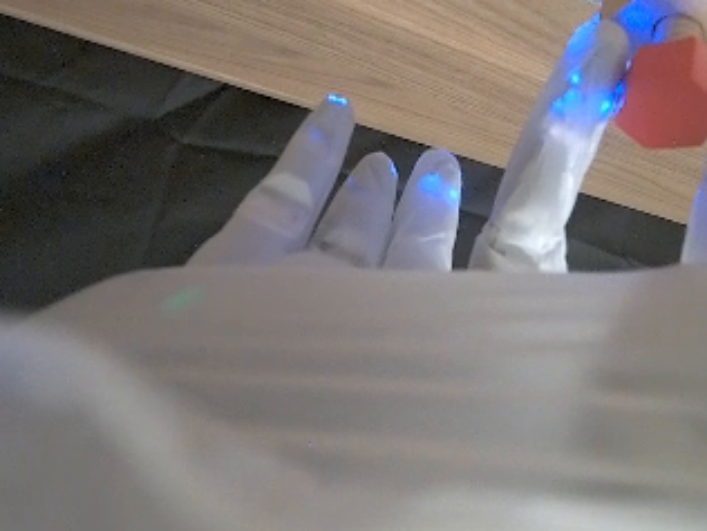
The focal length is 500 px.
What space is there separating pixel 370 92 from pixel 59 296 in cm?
30.3

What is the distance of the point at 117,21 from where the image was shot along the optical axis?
431 millimetres

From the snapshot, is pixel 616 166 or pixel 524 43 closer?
pixel 524 43

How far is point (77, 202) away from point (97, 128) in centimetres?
6.3

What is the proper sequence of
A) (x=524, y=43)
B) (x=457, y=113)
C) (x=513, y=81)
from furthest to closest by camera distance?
(x=457, y=113) → (x=513, y=81) → (x=524, y=43)

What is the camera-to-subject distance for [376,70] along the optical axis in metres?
0.408

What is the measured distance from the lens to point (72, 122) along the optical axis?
0.470 meters

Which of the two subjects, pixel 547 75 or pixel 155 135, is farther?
pixel 155 135

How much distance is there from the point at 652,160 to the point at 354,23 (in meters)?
0.311

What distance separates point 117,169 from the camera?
47.4 centimetres

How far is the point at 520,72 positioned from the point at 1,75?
17.07 inches

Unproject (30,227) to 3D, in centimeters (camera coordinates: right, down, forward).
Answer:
(-26.2, -3.2, 45.8)

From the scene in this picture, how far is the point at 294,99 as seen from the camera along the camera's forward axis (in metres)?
0.491

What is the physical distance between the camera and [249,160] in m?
0.493

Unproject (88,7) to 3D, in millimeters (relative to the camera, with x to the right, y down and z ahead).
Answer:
(-207, -191, 421)

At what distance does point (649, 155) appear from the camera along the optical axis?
0.436 m

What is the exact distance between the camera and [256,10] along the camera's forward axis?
0.370 metres

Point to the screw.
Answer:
[674,92]
